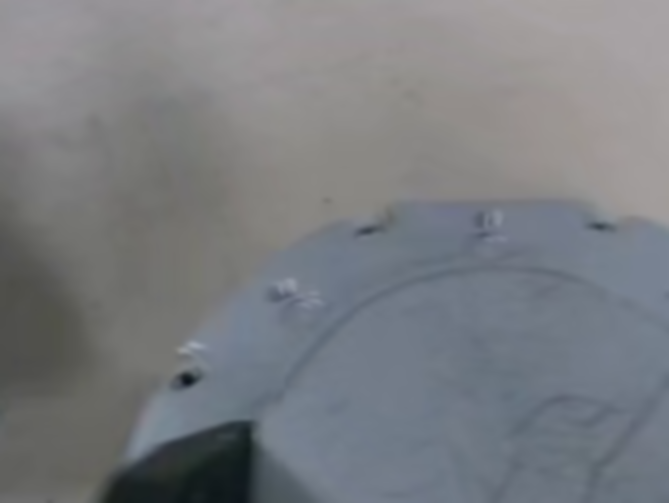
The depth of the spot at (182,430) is 104 mm.
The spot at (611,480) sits 89 mm from the camera.
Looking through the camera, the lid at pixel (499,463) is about 91 mm away.
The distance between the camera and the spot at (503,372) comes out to 98 mm.
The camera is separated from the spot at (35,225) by 178 mm.
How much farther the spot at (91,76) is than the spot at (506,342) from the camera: 104 mm.
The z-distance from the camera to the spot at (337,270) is 115 mm.
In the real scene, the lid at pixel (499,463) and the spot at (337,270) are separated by 36 mm, point to point.
